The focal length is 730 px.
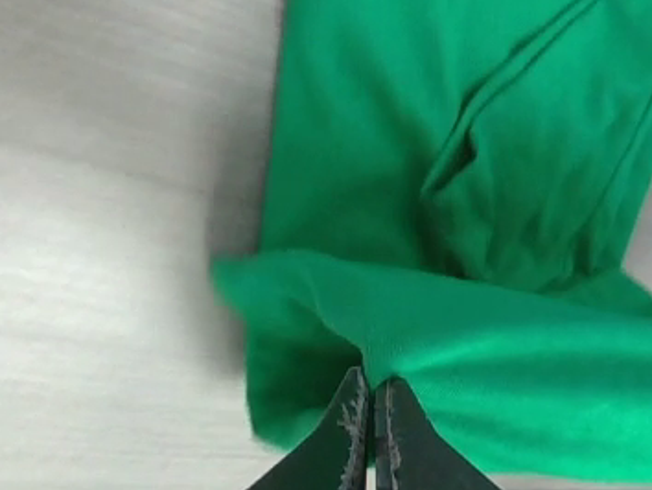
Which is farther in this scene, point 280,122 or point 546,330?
point 280,122

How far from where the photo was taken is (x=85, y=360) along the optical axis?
0.887ft

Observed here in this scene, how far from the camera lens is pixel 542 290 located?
34.4cm

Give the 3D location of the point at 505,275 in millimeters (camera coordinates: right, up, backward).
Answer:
(83, -14, -330)

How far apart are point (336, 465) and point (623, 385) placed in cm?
12.3

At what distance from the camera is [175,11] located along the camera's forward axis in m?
0.244

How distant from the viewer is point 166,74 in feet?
0.817

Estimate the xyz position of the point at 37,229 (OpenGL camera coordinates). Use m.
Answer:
(-0.095, 0.005, -0.248)

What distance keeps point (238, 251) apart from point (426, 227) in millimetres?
79

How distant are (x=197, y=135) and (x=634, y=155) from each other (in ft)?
0.688

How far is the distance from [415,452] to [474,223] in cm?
22.5

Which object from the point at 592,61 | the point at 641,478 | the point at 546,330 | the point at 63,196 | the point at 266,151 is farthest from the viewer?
the point at 592,61

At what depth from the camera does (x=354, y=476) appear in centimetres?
8.9

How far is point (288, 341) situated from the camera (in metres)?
0.279

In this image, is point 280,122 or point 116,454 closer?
point 280,122

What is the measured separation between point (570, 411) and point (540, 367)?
0.059 ft

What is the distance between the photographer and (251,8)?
0.253 meters

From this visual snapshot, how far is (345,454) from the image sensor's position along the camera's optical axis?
0.095 meters

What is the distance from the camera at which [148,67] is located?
24.6cm

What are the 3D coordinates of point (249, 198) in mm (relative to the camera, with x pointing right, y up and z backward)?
(-28, 17, -276)

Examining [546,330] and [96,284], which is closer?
[546,330]

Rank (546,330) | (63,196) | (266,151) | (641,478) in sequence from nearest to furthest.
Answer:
(546,330)
(641,478)
(63,196)
(266,151)

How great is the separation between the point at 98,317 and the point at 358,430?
0.183 meters
